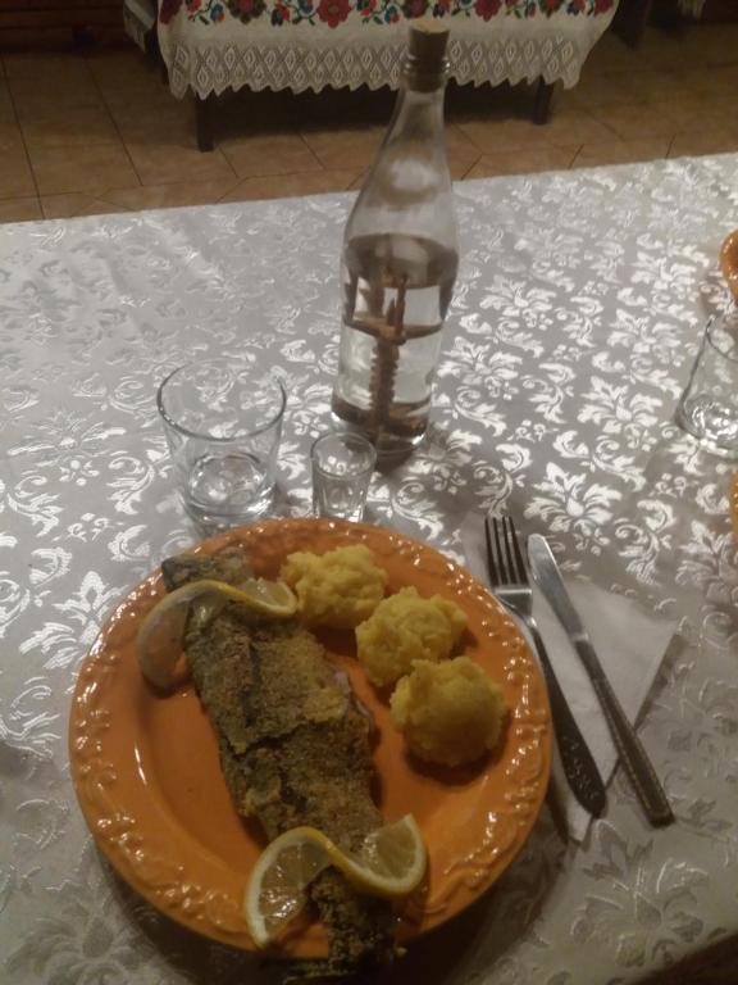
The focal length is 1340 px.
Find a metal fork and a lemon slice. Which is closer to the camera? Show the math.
Metal fork: at (523, 609), depth ≈ 79.3 cm
Lemon slice: at (318, 852), depth ≈ 63.5 cm
Comparison: 63.5 < 79.3
Closer to the camera: lemon slice
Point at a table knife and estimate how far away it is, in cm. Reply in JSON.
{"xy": [600, 685], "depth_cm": 75.7}
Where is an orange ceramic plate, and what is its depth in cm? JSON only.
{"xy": [188, 789], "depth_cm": 69.1}
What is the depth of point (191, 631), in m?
0.727
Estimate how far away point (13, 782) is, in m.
0.705
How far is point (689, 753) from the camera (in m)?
0.748
